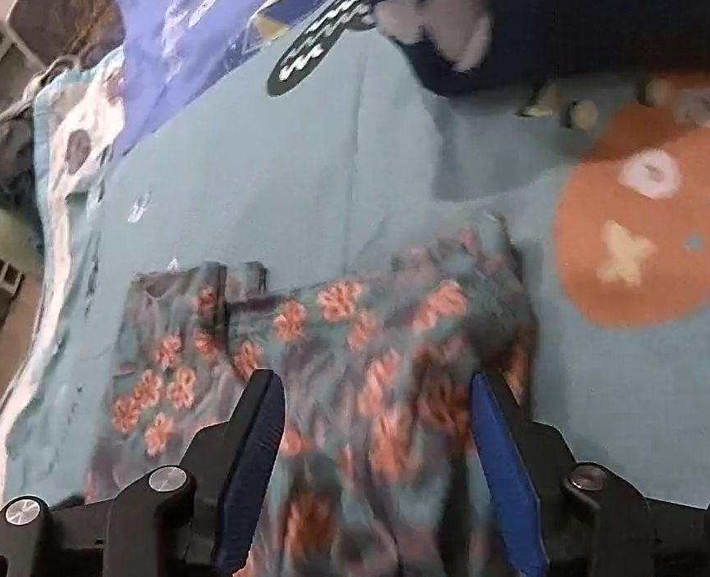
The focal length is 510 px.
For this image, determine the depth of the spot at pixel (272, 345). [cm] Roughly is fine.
~19 centimetres
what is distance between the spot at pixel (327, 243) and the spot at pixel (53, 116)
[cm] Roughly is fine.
~118 centimetres
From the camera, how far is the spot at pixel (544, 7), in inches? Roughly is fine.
~6 inches
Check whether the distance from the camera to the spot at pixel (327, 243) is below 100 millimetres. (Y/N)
N
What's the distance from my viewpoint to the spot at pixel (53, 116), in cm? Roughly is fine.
~105 centimetres
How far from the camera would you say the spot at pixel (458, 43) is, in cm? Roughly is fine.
~18 centimetres
